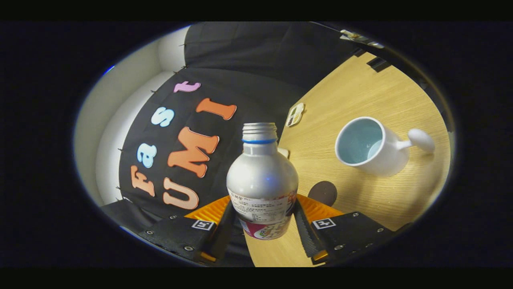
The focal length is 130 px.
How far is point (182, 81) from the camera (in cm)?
62.8
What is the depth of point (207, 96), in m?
0.646
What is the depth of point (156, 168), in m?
0.575
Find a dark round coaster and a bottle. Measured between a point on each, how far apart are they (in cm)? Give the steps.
Dark round coaster: at (323, 191), depth ≈ 21.5 cm
Bottle: at (262, 174), depth ≈ 9.2 cm
Gap across the image ≈ 13.7 cm
Depth gap = 21.5 - 9.2 = 12.3 cm
Straight-line distance = √(gap across the image² + depth gap²) = √(13.7² + 12.3²) = 18.4 cm
